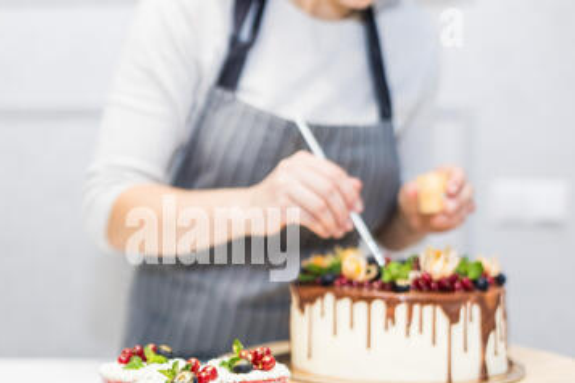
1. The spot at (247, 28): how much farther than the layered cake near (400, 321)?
1.0 feet
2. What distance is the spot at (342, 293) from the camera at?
4.1 feet
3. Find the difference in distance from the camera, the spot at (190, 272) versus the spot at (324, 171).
1.0 feet
